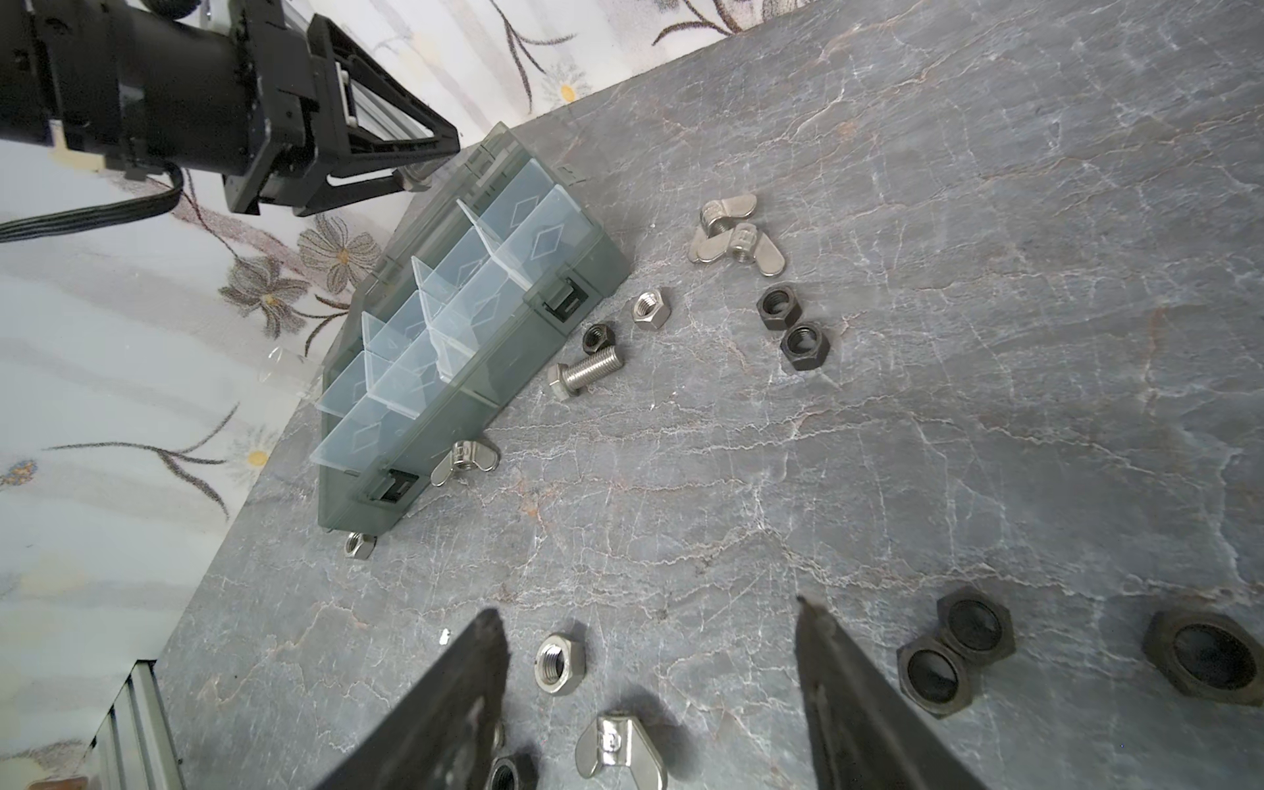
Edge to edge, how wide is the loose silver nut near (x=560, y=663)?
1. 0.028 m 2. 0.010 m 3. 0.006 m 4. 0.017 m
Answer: 1. 0.028 m
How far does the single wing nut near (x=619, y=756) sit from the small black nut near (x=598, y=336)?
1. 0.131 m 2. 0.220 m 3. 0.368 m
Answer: 2. 0.220 m
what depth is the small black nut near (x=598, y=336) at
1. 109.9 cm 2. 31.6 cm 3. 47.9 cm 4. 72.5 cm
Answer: 2. 31.6 cm
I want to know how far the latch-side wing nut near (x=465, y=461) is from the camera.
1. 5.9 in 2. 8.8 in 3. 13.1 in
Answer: 3. 13.1 in
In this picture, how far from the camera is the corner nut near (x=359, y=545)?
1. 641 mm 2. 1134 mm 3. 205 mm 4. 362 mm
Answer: 4. 362 mm
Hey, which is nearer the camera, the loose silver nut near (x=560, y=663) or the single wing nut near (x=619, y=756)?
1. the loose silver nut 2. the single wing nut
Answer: 2. the single wing nut
